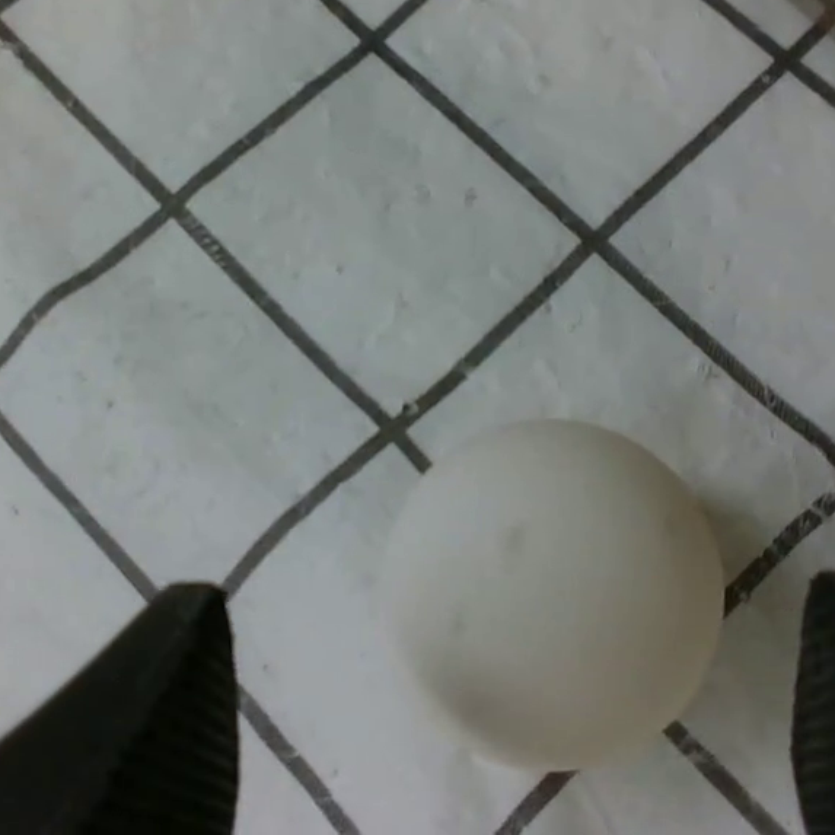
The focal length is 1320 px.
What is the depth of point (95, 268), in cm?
19.3
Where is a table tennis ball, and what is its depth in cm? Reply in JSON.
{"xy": [551, 574], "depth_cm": 14.0}
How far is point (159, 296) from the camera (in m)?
0.191
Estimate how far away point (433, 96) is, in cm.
19.6
